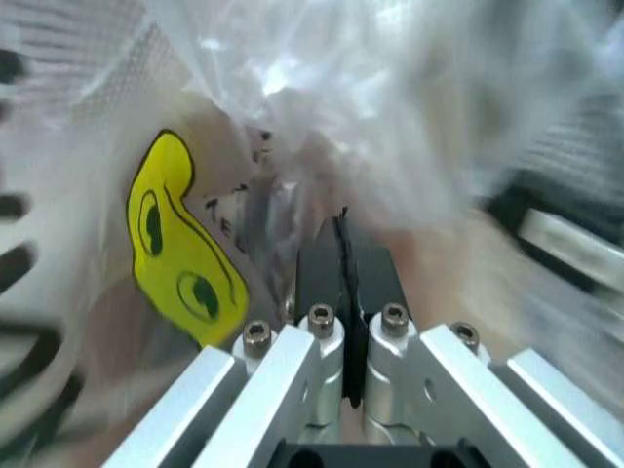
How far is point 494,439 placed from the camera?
5.8 centimetres

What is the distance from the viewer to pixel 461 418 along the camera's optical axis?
6.6cm

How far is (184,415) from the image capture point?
0.062m

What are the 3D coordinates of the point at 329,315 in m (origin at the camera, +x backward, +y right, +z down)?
(-0.090, 0.005, 0.017)

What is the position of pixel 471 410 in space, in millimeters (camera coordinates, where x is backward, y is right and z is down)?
(-62, 32, 26)

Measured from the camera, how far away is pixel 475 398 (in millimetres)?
62

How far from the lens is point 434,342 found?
75 millimetres

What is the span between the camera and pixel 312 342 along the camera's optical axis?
7.7 cm

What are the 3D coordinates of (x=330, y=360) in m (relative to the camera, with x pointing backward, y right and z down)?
(-0.087, 0.005, 0.026)

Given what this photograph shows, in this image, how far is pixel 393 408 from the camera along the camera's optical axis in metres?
0.092

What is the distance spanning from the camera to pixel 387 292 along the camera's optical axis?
0.105 metres

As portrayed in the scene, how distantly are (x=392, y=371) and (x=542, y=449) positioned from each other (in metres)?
0.036

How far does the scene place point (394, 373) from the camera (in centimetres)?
8.8
